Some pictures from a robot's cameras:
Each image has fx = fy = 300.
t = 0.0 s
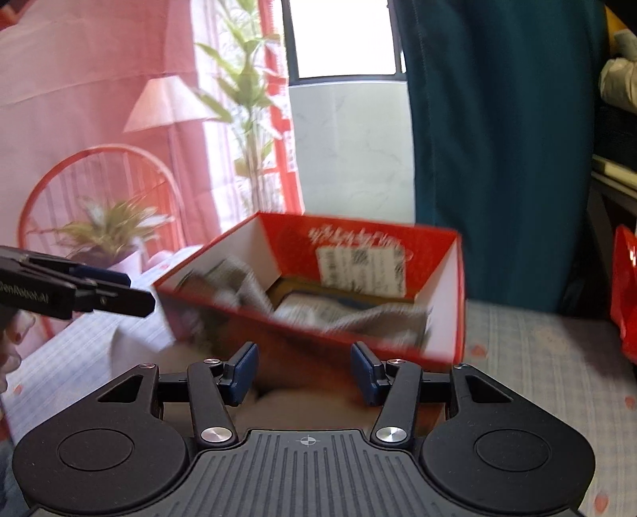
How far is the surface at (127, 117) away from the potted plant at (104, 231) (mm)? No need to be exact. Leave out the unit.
247
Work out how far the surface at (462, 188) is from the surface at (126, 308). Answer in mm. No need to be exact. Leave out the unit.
435
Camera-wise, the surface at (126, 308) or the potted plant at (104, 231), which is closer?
surface at (126, 308)
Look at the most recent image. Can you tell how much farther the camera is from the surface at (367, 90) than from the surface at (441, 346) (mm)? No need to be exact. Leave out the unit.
1398
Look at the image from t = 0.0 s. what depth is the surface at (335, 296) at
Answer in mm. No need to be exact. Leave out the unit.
448
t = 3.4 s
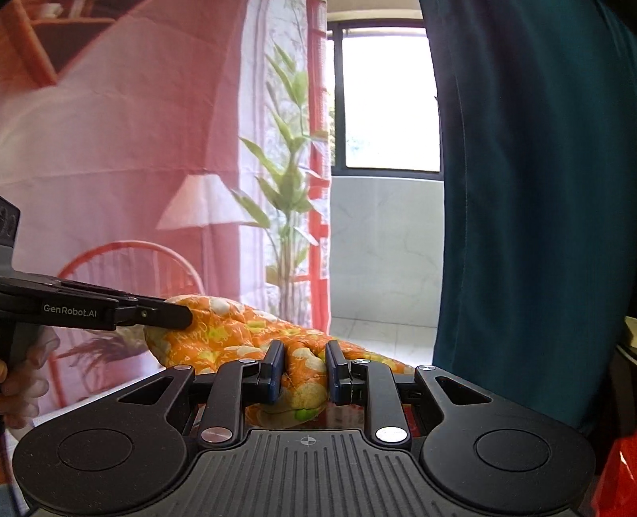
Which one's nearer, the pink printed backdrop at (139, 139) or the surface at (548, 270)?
surface at (548, 270)
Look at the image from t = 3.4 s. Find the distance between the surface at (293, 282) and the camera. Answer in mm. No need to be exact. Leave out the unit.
947
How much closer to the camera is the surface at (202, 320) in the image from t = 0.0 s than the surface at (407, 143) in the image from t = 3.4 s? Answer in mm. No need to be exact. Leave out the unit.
1523
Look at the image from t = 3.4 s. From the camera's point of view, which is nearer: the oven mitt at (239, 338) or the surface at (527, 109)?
oven mitt at (239, 338)
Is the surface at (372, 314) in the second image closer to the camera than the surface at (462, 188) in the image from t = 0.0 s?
no
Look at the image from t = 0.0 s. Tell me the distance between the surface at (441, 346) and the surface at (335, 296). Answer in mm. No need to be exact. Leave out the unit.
244
